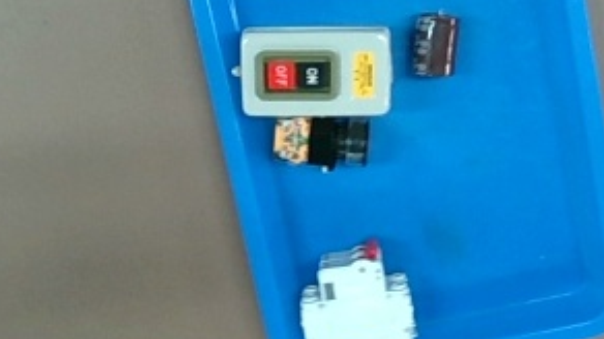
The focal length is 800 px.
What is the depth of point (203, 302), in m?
0.60
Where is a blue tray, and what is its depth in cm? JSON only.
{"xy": [485, 191], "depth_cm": 58.8}
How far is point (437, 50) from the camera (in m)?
0.55
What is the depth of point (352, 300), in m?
0.56
